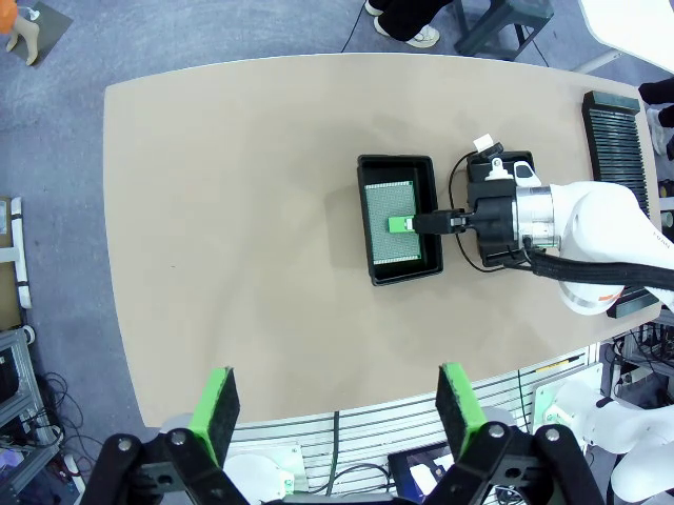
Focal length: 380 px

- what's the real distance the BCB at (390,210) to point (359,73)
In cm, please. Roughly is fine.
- 24 centimetres
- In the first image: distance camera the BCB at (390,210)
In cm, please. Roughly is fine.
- 60 centimetres
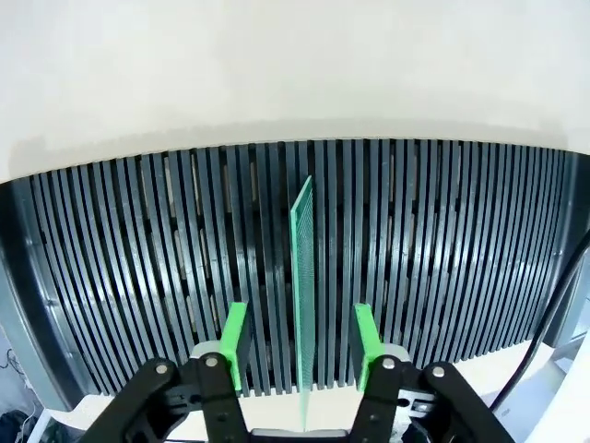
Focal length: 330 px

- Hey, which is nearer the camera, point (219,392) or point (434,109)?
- point (219,392)
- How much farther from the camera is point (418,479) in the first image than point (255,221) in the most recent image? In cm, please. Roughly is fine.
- 52 centimetres
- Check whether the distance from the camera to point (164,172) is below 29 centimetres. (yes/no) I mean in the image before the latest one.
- no
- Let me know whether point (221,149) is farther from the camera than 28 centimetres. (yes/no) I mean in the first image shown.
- yes
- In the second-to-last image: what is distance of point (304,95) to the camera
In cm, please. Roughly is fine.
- 57 centimetres
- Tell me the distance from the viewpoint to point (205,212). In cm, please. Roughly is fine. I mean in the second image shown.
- 18 centimetres
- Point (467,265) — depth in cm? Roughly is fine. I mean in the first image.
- 63 centimetres
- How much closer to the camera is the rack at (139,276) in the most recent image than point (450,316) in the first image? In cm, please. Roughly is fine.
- 44 centimetres
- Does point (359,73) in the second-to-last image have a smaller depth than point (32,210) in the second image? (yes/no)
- no
